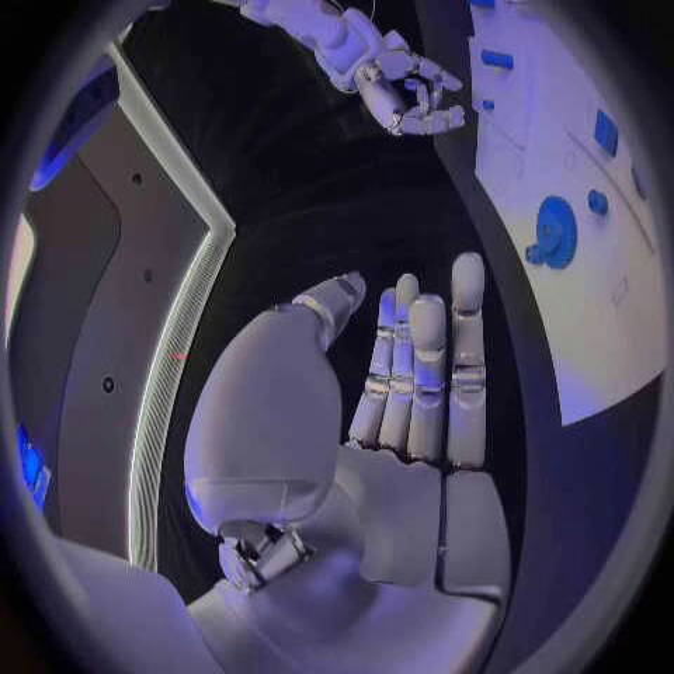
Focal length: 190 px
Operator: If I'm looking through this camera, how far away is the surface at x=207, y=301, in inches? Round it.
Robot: 43 in
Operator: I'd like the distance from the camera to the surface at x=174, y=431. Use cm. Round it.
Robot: 80 cm
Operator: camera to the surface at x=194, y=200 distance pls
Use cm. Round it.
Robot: 102 cm
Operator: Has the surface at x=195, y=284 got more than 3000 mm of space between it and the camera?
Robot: No
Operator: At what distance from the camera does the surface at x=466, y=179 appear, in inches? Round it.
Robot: 13 in
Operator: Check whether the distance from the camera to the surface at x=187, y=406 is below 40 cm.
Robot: No
